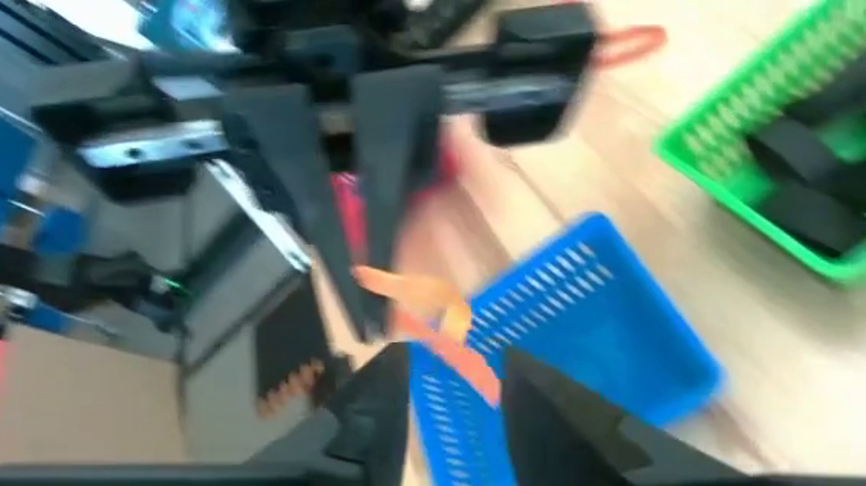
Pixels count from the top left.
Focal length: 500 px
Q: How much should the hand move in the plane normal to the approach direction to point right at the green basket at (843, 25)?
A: 205 mm to the right; 88 mm up
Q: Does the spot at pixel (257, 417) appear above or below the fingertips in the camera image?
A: below
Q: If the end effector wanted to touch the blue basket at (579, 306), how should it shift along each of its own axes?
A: 95 mm to the right; 71 mm down; 191 mm forward
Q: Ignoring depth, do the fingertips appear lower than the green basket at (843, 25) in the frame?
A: yes
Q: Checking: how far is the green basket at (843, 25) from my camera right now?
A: 246 mm
